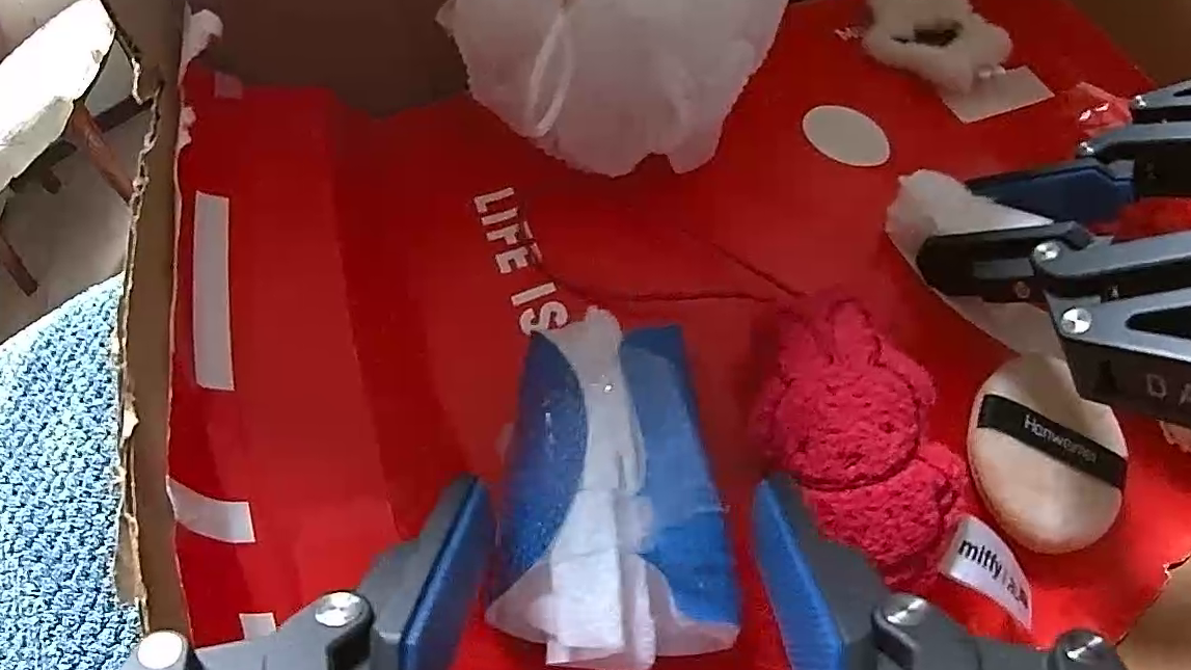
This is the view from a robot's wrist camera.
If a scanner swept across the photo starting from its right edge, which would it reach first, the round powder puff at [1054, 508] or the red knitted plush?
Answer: the round powder puff
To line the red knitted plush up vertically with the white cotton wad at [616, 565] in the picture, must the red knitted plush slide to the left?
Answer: yes
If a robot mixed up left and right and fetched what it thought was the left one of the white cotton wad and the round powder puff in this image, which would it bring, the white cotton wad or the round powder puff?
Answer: the round powder puff
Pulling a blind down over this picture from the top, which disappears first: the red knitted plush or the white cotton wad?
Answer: the red knitted plush
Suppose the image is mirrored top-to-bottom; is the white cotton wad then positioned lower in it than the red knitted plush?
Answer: no
